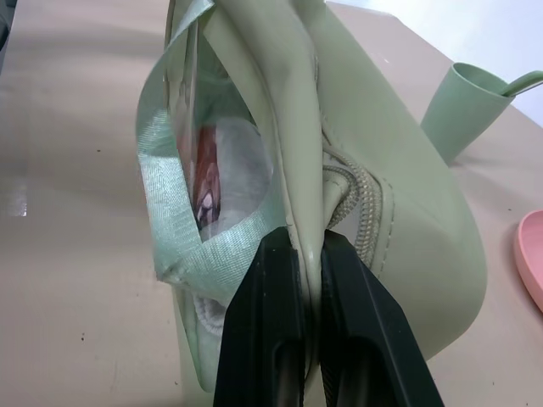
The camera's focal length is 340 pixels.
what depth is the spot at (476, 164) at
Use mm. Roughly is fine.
~421 mm
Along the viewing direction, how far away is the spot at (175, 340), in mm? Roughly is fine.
~195 mm
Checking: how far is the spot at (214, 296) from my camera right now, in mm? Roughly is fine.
~120 mm
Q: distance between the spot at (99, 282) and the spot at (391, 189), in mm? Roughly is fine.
~186 mm
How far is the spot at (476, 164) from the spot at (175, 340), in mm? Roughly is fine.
~413 mm
